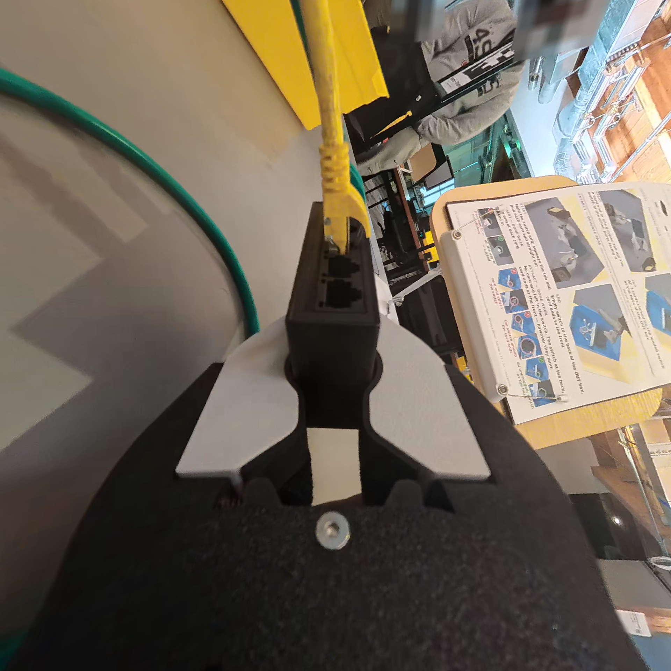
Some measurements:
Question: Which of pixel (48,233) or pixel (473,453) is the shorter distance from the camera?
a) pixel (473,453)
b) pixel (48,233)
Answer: a

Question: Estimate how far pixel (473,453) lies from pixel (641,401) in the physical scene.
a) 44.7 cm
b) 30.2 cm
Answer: a

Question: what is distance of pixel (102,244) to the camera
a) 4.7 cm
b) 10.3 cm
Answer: b

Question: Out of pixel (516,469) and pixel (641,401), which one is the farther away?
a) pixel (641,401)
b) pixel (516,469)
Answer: a

